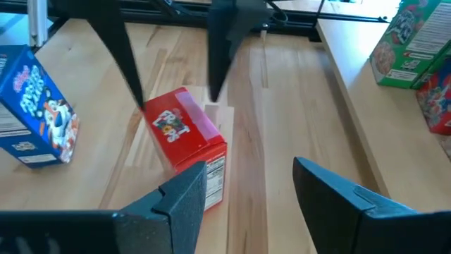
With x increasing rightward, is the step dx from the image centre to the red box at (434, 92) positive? yes
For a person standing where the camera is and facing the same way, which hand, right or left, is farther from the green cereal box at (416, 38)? left
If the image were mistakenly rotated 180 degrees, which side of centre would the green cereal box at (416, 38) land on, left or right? left
